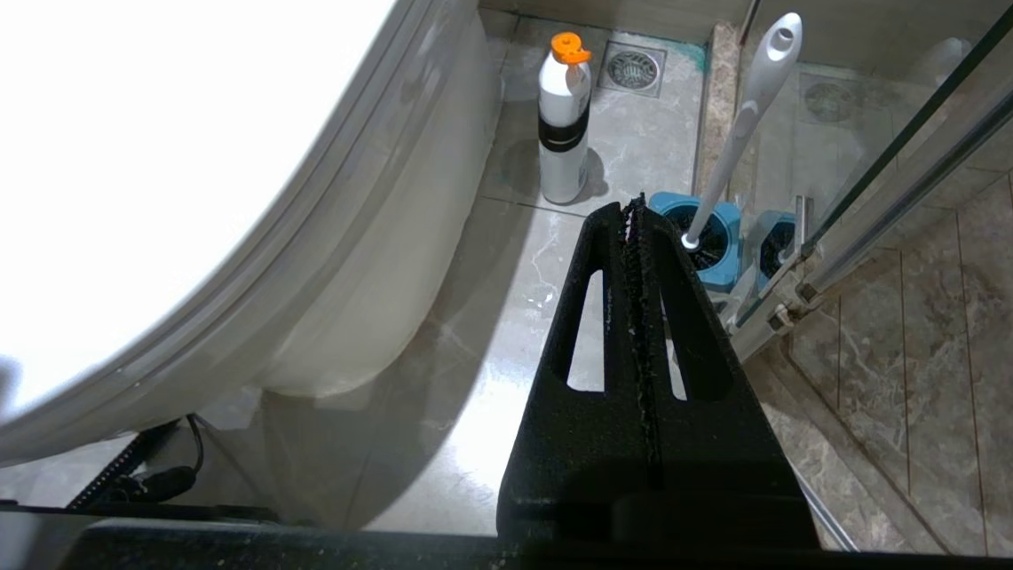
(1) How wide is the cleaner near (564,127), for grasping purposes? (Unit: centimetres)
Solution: 5.6
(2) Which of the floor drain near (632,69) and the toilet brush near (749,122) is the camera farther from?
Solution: floor drain
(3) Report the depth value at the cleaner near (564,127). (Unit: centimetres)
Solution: 63.5
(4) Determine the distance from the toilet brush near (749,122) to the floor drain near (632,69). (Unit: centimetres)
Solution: 49.9
